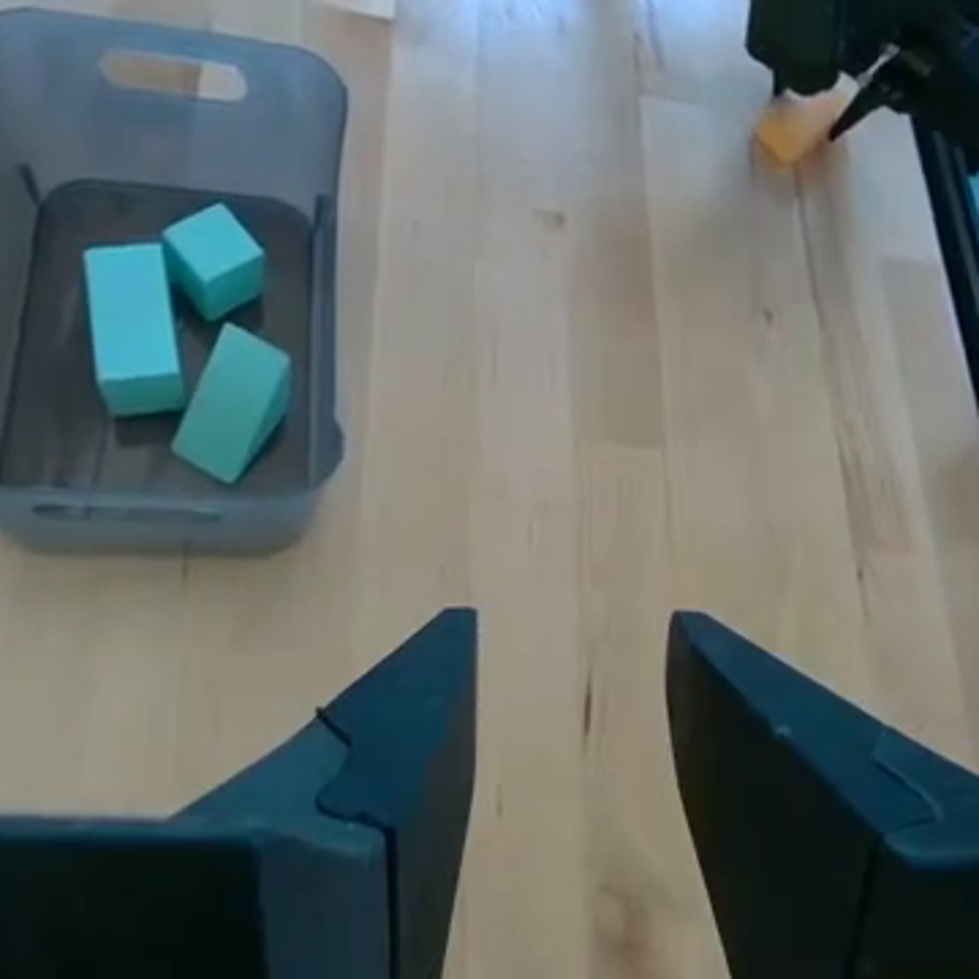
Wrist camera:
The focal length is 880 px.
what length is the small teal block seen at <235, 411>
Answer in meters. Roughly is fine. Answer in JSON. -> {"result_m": 0.06}
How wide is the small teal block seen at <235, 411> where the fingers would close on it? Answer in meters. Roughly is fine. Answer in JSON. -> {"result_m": 0.03}
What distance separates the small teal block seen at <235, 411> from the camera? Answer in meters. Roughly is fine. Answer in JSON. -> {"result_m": 0.35}
